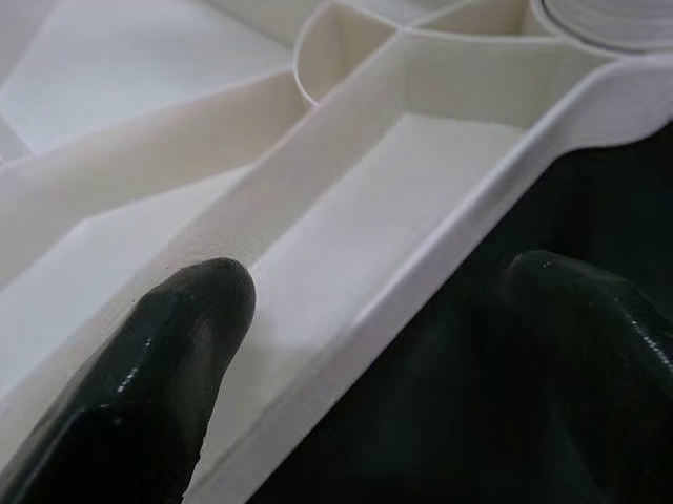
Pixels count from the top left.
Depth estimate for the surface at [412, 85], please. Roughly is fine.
about 0.16 m
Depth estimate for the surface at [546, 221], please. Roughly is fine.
about 0.14 m
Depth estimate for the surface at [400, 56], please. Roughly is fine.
about 0.16 m
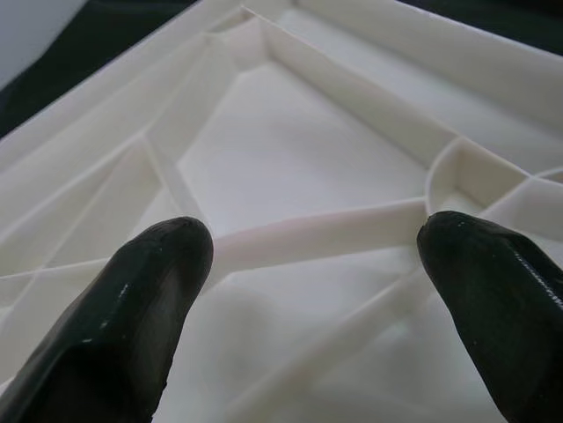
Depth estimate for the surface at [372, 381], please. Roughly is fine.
about 0.11 m
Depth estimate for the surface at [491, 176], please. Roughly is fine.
about 0.12 m
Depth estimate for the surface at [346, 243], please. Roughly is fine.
about 0.13 m
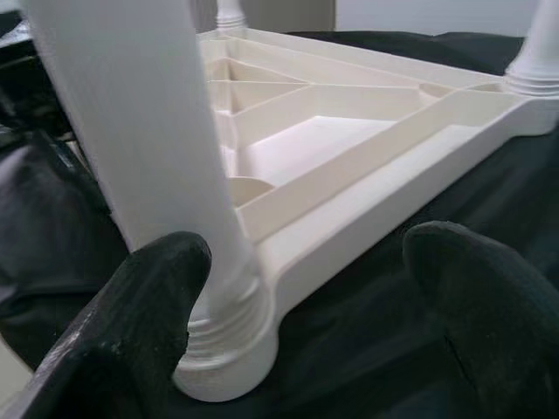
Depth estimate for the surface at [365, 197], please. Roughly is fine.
about 0.18 m
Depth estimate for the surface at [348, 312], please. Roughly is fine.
about 0.16 m
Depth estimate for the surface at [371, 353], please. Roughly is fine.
about 0.14 m
